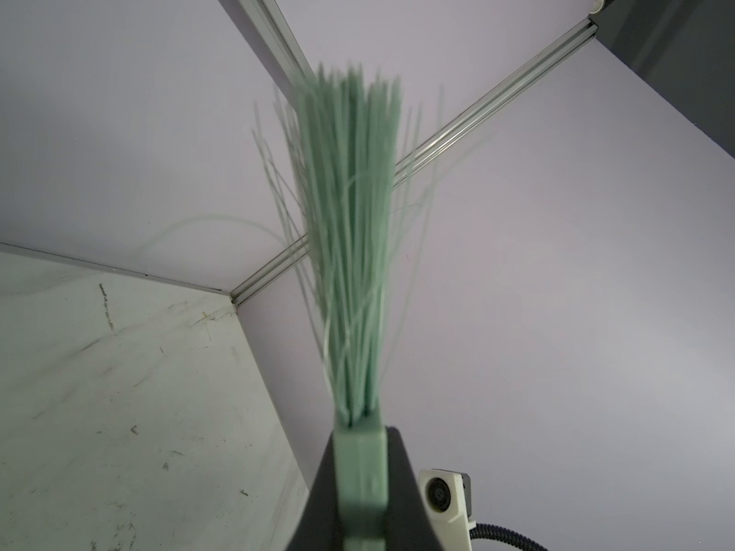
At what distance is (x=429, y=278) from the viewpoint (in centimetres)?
66.1

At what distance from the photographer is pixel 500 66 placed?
2.128 ft

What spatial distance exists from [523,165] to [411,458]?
23.76 inches

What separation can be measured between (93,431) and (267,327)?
420mm

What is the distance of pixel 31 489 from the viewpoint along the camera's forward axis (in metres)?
0.269

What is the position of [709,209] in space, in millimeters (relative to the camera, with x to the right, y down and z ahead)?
(596, -107, 539)

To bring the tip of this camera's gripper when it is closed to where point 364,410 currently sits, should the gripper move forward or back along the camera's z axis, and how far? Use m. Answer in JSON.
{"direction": "back", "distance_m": 0.030}

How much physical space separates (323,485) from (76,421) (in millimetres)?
399

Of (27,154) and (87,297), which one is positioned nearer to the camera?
(27,154)

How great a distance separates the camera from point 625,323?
548mm

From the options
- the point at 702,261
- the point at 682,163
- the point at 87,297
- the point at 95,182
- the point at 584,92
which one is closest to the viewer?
the point at 95,182

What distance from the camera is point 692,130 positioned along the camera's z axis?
56.9 centimetres

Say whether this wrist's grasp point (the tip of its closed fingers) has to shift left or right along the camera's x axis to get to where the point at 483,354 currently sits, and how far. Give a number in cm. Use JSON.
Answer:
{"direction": "right", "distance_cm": 22.7}

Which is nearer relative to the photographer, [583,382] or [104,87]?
[104,87]

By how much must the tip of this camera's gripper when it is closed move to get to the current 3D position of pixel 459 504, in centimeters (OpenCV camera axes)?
(7.2, 11.6, 14.8)

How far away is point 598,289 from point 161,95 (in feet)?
2.368

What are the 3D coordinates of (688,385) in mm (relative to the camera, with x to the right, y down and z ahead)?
(523, 166, 507)

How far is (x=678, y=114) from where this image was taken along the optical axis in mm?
581

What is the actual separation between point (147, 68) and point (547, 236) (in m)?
0.662

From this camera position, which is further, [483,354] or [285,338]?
[285,338]

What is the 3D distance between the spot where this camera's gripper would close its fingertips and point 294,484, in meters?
0.562

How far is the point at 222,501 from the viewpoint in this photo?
417 millimetres

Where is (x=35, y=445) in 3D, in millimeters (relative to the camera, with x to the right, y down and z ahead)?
(-306, 147, 287)

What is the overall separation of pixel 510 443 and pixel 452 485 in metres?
0.397

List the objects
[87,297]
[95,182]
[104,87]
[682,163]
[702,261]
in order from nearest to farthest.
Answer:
[104,87], [95,182], [87,297], [702,261], [682,163]

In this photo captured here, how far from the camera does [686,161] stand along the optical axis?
0.563 meters

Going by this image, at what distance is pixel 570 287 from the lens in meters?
0.583
